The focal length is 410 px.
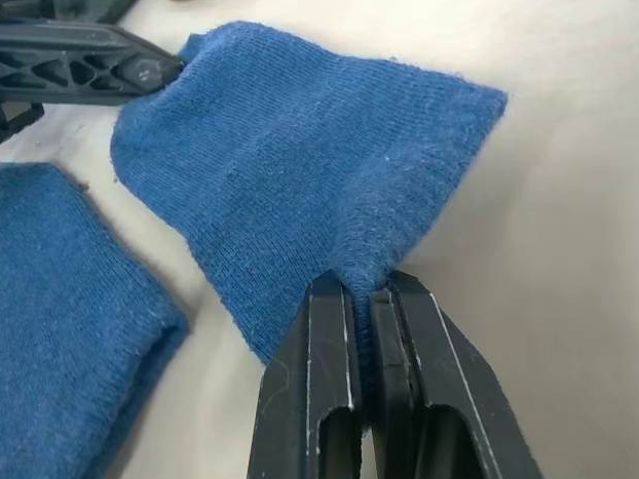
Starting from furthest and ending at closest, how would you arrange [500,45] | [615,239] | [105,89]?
[105,89] > [500,45] > [615,239]

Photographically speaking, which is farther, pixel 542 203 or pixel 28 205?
pixel 28 205

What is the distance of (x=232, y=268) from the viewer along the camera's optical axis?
10.8 centimetres

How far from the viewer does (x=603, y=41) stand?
4.29 inches

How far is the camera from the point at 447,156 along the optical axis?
93mm

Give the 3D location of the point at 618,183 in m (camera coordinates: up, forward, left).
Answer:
(0.013, 0.094, -0.070)

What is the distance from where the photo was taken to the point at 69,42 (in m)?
0.138

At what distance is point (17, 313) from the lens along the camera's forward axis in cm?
14.0

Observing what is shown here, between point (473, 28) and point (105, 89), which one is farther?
point (105, 89)

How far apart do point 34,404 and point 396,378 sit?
11.7cm

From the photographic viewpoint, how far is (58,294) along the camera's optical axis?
0.137 metres

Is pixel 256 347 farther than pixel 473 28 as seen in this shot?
No

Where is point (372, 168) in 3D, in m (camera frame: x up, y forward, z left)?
(0.018, 0.102, -0.013)

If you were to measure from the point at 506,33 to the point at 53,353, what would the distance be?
170mm

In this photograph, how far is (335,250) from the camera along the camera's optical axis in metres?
0.091

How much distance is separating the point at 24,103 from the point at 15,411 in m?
0.117

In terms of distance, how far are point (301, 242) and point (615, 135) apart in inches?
3.22

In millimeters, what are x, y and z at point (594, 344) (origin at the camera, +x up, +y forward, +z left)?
(-22, 83, -57)

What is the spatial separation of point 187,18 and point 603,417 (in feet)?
0.705

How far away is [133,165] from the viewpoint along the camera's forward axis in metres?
0.139

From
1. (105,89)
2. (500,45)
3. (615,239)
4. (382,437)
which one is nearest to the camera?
(382,437)

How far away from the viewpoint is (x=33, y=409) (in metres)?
0.119

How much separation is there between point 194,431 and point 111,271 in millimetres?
61
